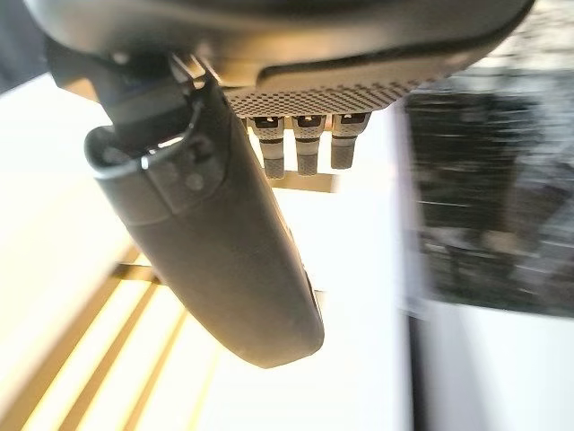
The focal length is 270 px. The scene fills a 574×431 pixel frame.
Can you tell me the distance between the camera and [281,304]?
0.076m

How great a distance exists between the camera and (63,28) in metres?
0.039

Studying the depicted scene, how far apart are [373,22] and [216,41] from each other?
0.024m

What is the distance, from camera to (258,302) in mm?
72

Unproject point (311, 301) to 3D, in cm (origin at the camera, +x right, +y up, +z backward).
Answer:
(0.8, -2.6, -9.1)

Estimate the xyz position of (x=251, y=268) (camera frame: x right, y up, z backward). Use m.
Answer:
(-0.008, -0.010, -0.065)

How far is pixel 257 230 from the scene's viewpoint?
62 millimetres

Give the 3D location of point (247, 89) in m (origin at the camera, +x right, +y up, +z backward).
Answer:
(-0.009, 0.031, -0.061)

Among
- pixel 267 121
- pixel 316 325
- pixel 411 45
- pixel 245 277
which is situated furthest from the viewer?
pixel 267 121

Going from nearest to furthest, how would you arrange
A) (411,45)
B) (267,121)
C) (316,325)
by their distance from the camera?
1. (411,45)
2. (316,325)
3. (267,121)

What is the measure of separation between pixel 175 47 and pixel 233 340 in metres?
0.073

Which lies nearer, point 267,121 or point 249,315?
point 249,315

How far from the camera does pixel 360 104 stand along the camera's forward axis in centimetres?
7.9

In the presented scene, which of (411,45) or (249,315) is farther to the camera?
(249,315)

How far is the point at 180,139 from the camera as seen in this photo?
1.95 inches

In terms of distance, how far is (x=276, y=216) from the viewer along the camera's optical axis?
68 mm

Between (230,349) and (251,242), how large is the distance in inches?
1.69

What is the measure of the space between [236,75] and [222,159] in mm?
16

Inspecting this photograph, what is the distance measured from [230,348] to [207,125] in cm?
6.7

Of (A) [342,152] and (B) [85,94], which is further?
(A) [342,152]

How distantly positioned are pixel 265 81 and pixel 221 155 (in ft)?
0.060

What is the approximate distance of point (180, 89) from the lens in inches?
1.84

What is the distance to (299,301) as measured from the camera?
3.14 inches
